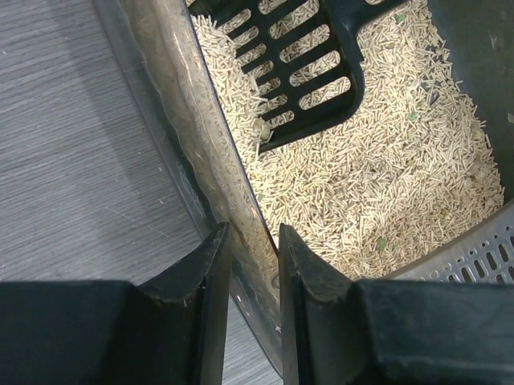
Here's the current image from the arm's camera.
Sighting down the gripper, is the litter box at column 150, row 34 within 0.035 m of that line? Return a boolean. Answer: false
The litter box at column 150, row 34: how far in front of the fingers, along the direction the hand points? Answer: About 0.052 m, forward only.
